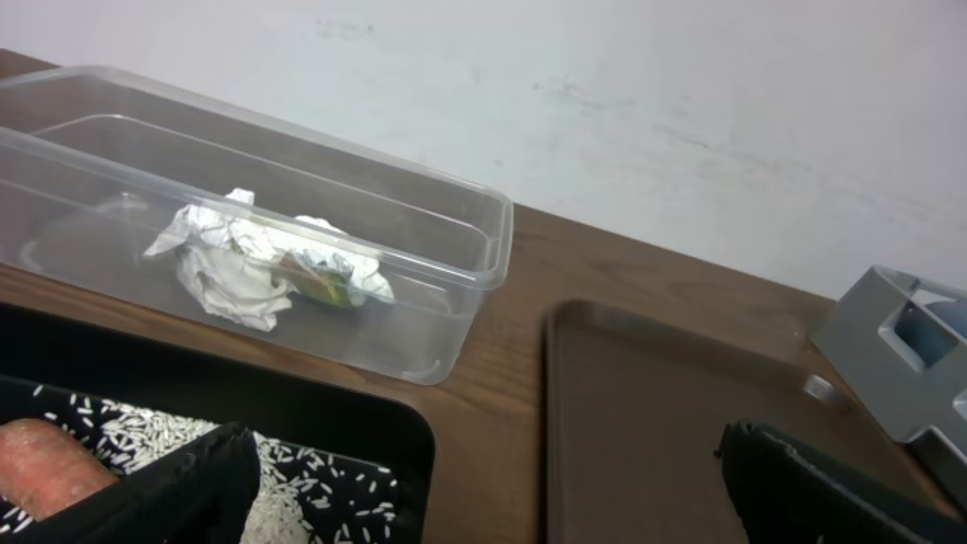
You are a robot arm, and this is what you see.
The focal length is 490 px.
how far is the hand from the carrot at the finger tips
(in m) 0.196m.
